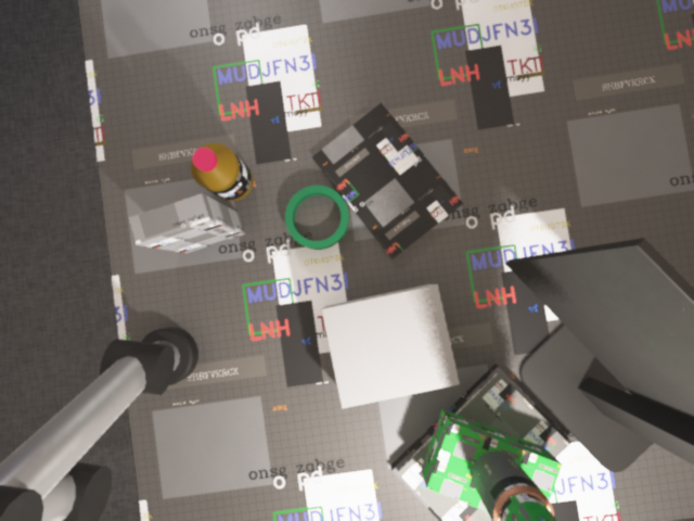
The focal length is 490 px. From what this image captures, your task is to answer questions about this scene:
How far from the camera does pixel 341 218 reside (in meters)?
0.768

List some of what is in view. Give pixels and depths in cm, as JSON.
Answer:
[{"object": "can", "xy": [502, 482], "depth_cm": 56.6}, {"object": "book", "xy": [387, 180], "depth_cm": 78.2}, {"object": "box", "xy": [389, 345], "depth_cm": 68.4}]

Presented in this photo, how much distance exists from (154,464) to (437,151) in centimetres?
67.3

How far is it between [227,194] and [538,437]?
0.589 m

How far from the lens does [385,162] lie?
0.783 meters

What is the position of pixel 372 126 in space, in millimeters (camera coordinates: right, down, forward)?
(41, -214, 787)

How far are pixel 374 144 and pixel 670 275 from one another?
52.1 cm

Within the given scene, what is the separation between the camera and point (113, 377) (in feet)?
1.964

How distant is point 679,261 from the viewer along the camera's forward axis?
768mm

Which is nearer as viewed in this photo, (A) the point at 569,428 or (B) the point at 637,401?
(B) the point at 637,401

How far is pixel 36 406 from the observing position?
166.7 centimetres

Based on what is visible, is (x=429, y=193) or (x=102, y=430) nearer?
(x=102, y=430)

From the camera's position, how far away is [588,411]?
0.754m

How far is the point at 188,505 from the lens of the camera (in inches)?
30.77

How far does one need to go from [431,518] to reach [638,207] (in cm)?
58.3

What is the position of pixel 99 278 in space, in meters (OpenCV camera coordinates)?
(-0.843, 0.061, 1.678)

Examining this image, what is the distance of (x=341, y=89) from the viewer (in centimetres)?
80.2

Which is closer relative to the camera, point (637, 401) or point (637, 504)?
point (637, 401)
